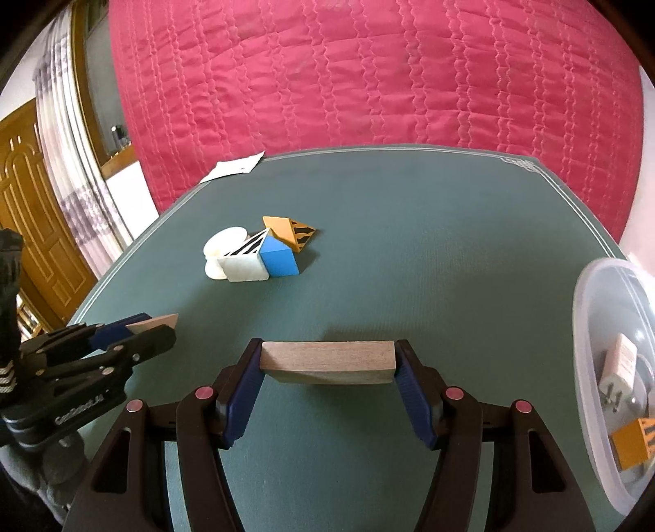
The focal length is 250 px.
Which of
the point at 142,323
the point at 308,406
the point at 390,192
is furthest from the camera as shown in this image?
the point at 390,192

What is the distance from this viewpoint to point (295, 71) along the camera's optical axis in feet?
1.387

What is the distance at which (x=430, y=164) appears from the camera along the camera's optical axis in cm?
36.7

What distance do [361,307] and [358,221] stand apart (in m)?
0.119

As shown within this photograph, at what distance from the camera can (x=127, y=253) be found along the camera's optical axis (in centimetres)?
33.9

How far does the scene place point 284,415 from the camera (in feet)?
0.437

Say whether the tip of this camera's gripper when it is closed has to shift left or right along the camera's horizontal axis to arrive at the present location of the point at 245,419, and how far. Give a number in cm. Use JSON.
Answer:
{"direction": "left", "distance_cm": 3.1}

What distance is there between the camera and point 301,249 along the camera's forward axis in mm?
248

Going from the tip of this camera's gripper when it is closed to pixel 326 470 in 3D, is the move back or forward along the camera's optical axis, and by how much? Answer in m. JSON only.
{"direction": "back", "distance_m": 0.024}

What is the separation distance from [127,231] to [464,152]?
2.131 meters

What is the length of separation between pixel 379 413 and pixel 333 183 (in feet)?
1.038

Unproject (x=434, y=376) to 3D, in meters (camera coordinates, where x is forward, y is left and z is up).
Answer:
(0.086, -0.040, -0.037)

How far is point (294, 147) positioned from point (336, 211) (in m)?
0.361

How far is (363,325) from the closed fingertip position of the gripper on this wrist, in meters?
0.049

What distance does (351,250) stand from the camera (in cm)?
23.4

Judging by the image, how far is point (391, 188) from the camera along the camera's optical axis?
0.316m

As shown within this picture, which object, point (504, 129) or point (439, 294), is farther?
point (504, 129)

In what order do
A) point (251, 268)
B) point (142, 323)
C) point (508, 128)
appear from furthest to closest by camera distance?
point (508, 128) → point (251, 268) → point (142, 323)

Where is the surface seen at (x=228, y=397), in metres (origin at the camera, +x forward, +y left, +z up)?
(0.073, 0.033, -0.039)

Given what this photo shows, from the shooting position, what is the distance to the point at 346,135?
1.663 ft

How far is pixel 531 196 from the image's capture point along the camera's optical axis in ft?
0.865

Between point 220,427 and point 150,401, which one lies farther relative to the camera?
point 150,401

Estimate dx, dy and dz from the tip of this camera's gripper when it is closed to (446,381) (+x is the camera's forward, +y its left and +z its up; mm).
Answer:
(1, -69, -24)

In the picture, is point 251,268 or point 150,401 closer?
point 150,401

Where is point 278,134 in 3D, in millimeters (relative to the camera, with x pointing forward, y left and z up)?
(534, 120, 349)

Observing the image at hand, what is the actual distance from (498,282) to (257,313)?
198mm

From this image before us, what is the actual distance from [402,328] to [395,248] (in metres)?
0.088
